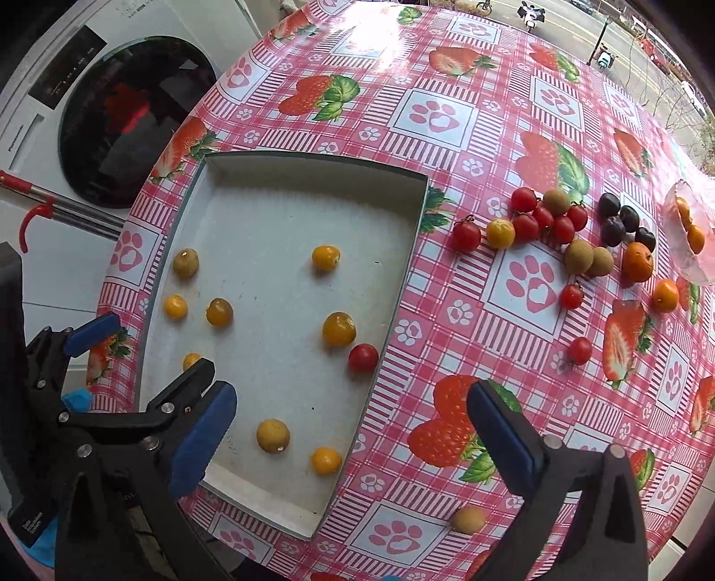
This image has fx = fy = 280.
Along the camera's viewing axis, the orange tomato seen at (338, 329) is 19.0 centimeters out.
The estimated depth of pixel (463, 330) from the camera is 19.1 centimeters.
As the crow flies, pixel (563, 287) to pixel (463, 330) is 9.9 centimeters.
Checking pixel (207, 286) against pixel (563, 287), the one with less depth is pixel (563, 287).
